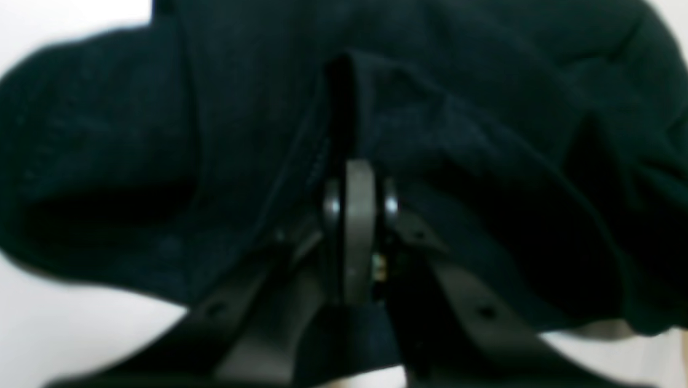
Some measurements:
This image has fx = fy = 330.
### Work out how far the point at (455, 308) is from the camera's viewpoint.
Maybe 6.1 cm.

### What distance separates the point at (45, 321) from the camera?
Its depth is about 10.7 cm.

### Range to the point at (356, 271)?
10.0 cm from the camera.

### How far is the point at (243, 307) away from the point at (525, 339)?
~5.1 cm

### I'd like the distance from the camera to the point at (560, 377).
About 4.9 cm from the camera.

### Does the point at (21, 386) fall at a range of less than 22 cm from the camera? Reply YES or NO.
YES

